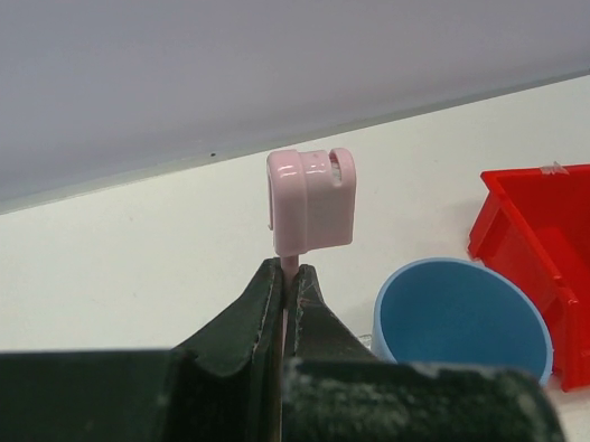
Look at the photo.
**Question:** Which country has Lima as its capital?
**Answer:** Peru

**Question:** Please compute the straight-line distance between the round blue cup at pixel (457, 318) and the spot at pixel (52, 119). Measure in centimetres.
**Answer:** 42.0 cm

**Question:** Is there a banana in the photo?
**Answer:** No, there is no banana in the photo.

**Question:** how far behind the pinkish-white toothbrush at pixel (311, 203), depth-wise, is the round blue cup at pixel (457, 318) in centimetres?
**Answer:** 15.6 cm

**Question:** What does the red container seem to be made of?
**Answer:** It seems to be made of plastic.

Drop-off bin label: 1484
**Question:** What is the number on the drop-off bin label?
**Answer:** 1484

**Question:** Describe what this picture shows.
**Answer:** A dark gripper holds a thin pale pink item with a blocky end above a whitish surface, with a round blue container and a red open container to the right.

